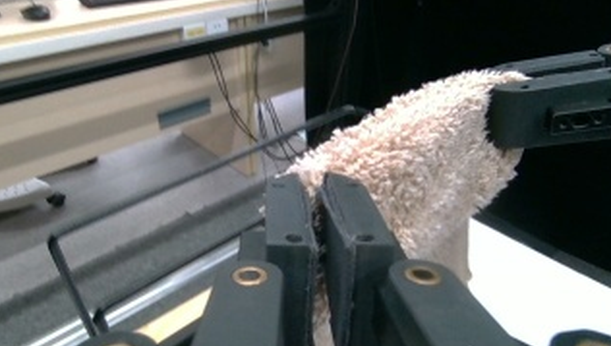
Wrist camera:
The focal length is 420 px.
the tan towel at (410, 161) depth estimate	0.13 metres
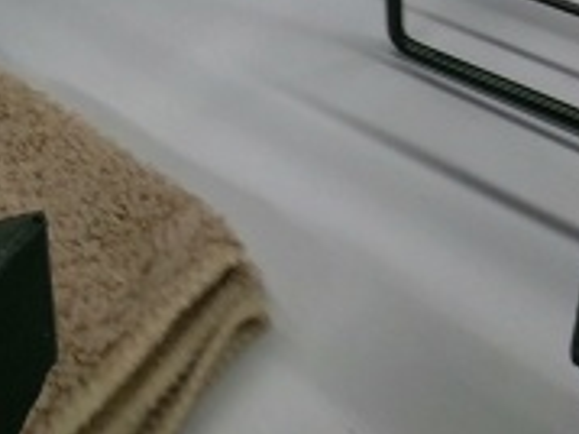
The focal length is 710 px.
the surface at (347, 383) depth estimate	0.14 metres
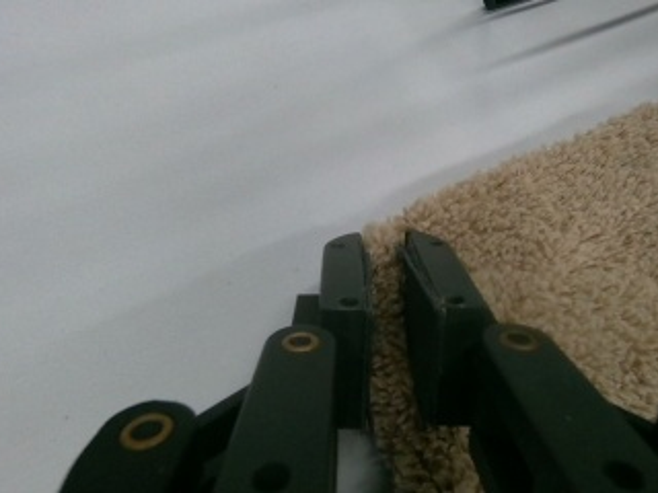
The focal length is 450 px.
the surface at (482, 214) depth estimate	0.10 metres
